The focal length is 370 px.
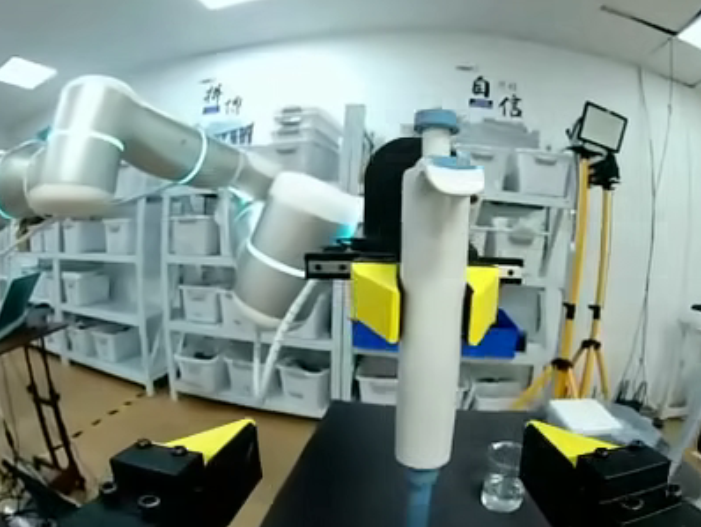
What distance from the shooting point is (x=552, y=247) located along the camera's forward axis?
2.013m

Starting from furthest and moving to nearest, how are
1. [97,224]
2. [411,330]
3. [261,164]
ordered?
[97,224]
[261,164]
[411,330]

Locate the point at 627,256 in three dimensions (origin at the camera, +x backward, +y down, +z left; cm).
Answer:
(-202.3, -8.9, -187.4)

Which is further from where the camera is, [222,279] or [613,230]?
[222,279]

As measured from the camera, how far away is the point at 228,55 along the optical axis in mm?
2591

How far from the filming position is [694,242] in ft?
6.188

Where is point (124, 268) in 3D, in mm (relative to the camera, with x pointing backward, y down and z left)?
(-2822, 4, 1987)

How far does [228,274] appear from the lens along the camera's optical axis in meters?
2.606

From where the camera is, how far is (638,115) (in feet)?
6.376

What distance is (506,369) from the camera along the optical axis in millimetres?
2134

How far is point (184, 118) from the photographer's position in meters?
2.693

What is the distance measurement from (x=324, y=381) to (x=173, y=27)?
9.045ft

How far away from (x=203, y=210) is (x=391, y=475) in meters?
2.502

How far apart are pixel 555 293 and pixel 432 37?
6.402 feet

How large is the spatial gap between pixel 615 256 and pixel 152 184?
126.41 inches

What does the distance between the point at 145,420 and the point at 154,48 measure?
283.6cm

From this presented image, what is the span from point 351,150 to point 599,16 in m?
1.814

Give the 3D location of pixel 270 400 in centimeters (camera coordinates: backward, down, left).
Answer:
(-210.4, 81.5, 49.9)

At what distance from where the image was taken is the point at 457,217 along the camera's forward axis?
0.125 metres

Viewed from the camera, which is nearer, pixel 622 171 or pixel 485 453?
pixel 485 453

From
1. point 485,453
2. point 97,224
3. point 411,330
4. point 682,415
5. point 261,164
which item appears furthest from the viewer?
point 97,224

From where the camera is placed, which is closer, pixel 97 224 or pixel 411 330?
pixel 411 330

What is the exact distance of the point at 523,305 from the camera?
220.6 centimetres
